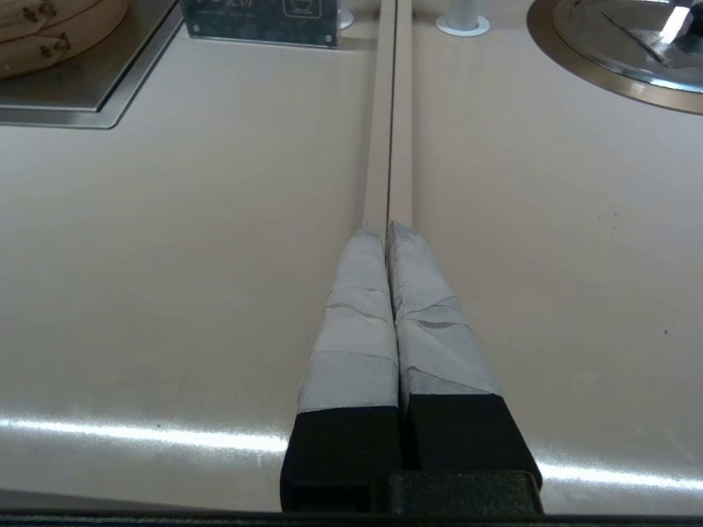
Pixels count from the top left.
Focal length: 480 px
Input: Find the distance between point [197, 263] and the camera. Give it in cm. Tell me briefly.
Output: 28.5 centimetres or so.
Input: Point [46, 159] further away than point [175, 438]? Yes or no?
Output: yes
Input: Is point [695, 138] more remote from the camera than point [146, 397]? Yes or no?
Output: yes
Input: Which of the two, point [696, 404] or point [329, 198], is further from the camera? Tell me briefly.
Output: It's point [329, 198].
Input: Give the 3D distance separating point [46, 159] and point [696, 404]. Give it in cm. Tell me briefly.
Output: Around 43.6 centimetres.
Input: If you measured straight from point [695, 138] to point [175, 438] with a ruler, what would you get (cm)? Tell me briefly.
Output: Estimated: 43.6 centimetres.
